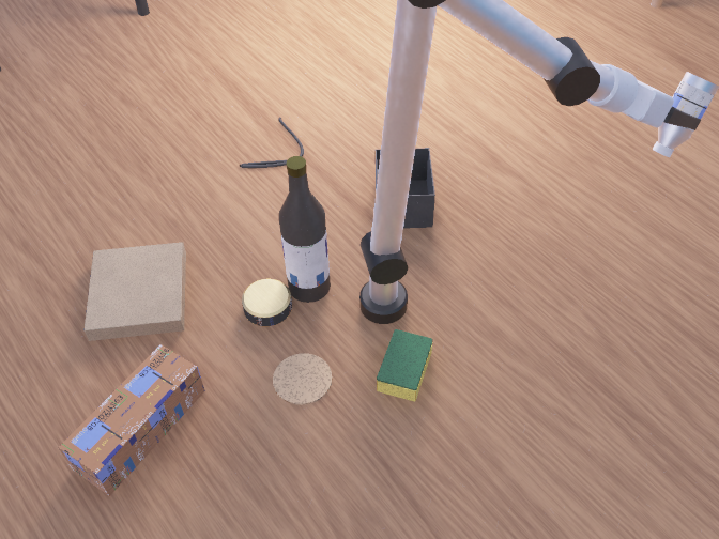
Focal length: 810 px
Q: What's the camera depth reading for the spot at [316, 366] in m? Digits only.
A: 1.36
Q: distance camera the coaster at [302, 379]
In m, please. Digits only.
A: 1.34
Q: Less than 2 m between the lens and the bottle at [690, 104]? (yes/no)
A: Yes
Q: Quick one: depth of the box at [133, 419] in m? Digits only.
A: 1.22
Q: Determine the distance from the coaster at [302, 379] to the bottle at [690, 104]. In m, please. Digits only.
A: 0.75
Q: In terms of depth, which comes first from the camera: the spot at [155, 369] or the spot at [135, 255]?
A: spot at [155, 369]
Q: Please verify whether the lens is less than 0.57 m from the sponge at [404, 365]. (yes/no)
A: No
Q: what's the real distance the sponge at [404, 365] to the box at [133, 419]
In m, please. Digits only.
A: 0.43
